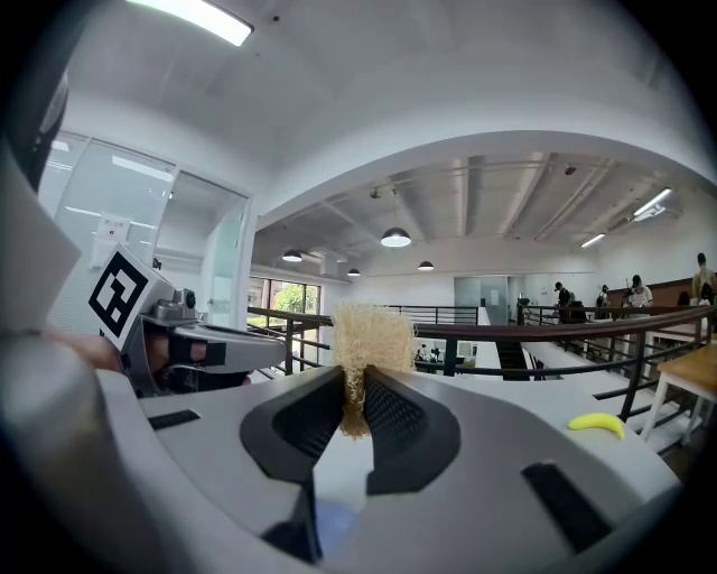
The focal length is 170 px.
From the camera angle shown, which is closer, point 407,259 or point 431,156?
point 431,156

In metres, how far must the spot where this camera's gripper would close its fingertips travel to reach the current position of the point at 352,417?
0.042

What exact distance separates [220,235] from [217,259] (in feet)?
0.961

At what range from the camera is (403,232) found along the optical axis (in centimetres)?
281.0

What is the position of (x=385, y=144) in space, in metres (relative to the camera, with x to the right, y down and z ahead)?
(0.232, -1.118, 1.120)

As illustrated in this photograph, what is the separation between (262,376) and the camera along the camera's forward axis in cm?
175.5

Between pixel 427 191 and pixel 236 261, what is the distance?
4.153m

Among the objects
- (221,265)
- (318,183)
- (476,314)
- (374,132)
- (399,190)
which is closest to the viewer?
(374,132)

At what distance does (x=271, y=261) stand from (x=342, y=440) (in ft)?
18.523

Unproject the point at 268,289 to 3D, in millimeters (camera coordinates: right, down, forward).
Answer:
(-3222, 232, 5725)

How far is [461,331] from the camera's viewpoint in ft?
2.592

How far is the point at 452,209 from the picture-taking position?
4.220 meters

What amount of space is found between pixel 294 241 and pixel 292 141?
4.001 m

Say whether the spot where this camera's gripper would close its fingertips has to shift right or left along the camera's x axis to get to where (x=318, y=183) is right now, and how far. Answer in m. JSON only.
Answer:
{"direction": "left", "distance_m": 0.362}

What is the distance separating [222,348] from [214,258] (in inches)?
89.81

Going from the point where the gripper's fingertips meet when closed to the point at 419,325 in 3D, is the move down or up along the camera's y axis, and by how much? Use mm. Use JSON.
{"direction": "down", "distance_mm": 188}

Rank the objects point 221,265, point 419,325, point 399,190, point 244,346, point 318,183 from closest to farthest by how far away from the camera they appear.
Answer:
1. point 244,346
2. point 419,325
3. point 318,183
4. point 221,265
5. point 399,190

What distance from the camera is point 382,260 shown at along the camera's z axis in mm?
6952

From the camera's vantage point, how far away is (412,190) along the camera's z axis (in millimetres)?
3640

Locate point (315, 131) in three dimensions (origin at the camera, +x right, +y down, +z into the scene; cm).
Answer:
(-52.5, -191.7, 167.7)

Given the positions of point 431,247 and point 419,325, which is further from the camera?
point 431,247

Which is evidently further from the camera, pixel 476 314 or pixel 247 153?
pixel 476 314

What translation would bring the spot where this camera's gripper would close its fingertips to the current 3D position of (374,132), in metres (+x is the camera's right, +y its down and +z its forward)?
(0.163, -1.380, 1.087)

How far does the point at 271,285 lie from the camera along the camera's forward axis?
5.741m

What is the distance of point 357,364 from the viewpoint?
0.337ft

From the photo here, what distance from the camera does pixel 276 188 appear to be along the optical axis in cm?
194.4

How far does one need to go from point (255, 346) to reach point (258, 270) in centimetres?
566.6
